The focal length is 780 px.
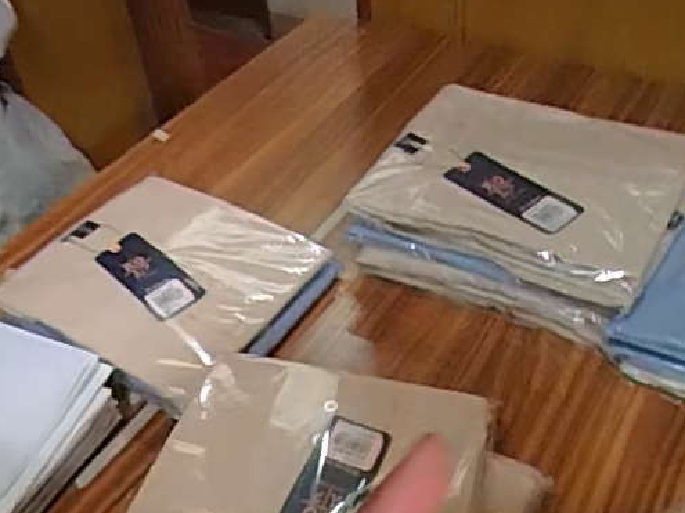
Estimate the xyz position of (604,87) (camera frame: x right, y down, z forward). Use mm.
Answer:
(317, -205, 956)

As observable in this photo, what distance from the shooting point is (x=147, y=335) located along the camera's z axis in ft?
2.105

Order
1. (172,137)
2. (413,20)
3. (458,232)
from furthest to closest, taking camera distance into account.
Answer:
(413,20) > (172,137) > (458,232)

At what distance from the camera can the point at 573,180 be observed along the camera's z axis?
2.248 ft

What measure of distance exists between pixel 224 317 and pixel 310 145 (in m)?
0.306

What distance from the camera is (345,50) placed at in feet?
3.345

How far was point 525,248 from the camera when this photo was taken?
2.061 ft

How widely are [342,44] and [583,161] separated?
0.437 meters

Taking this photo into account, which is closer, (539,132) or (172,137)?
(539,132)

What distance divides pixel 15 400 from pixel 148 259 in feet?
0.551

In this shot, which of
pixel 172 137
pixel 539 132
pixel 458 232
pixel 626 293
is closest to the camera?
pixel 626 293

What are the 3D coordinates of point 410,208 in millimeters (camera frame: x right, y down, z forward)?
(57, -41, 664)

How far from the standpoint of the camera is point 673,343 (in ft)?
1.915

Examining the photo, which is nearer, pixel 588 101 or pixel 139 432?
pixel 139 432

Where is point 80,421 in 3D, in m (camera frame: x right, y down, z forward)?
(-0.202, 0.127, 0.597)

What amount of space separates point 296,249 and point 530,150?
0.231 metres

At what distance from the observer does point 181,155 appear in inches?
36.75

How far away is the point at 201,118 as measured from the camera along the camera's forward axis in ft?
3.136

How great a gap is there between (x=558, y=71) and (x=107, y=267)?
1.971 ft

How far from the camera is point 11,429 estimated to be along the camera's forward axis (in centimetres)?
60.0

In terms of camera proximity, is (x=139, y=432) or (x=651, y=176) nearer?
(x=139, y=432)

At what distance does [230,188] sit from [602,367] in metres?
0.435

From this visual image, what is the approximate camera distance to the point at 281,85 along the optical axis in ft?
3.242
